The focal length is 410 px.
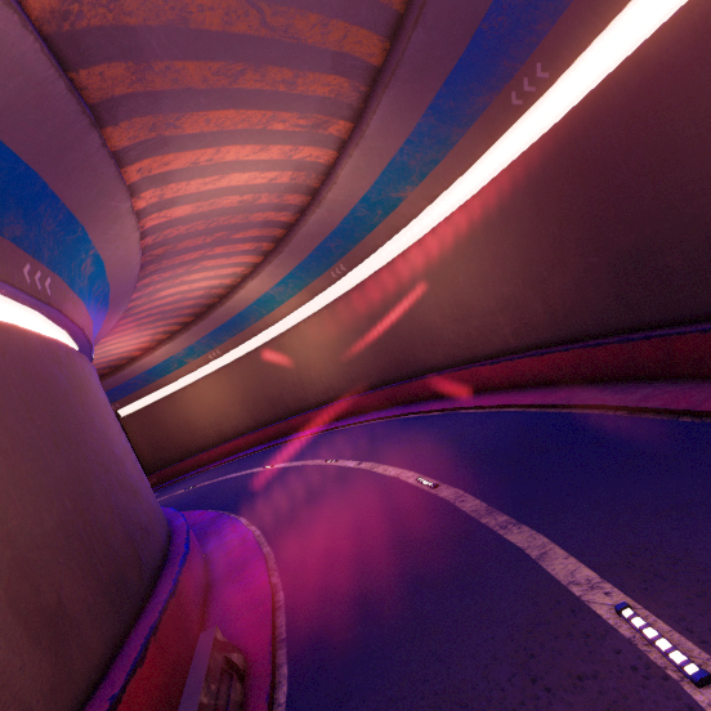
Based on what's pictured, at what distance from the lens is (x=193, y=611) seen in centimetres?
891

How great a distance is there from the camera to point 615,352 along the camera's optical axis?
12.3 m

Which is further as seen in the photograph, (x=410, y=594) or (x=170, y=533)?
(x=170, y=533)

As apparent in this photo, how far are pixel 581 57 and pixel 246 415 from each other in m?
32.3

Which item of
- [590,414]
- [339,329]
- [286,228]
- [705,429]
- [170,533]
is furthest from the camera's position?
[339,329]

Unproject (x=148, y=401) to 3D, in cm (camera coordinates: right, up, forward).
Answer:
(-2029, -454, 4010)

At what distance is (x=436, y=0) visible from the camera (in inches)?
392

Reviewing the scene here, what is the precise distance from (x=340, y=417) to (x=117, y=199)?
67.3 feet

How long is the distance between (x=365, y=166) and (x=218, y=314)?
18252 mm

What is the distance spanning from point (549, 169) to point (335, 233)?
11661mm

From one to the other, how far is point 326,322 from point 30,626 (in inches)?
921

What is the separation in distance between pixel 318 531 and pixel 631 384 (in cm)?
994

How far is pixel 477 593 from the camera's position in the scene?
6.50 m

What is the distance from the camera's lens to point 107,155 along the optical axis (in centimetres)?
996

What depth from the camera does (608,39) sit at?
990 centimetres

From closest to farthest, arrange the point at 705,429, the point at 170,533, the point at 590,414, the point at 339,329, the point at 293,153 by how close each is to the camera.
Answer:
the point at 705,429, the point at 590,414, the point at 170,533, the point at 293,153, the point at 339,329

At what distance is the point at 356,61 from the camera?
12.1m

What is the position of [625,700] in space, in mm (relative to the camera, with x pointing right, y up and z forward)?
(2746, -3511, 4088)

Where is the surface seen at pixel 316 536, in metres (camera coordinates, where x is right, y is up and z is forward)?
(-1.12, -5.14, 11.49)

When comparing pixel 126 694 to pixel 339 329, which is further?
pixel 339 329

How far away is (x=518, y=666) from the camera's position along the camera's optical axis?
195 inches

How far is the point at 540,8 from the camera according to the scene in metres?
9.87

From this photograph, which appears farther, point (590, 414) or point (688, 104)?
point (590, 414)
